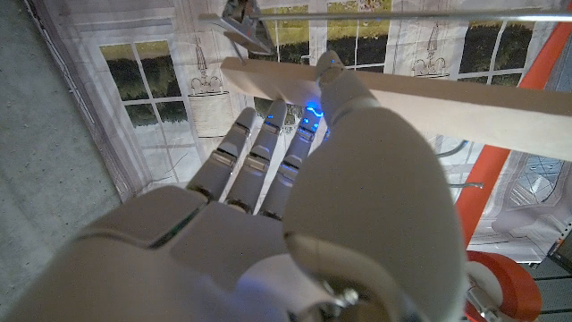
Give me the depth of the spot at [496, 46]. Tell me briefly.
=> 49.1 cm from the camera.
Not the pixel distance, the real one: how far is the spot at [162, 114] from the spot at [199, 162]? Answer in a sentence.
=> I get 15.5 cm.
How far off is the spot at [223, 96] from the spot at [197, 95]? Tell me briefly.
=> Roughly 7.2 cm in a straight line.
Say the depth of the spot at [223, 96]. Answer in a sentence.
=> Its depth is about 52.9 cm.
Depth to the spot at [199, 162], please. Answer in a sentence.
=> The depth is 61.0 cm.
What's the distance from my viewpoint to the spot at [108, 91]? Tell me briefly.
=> 52.5 cm, roughly.
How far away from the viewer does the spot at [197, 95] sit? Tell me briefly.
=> Looks like 52.9 cm.
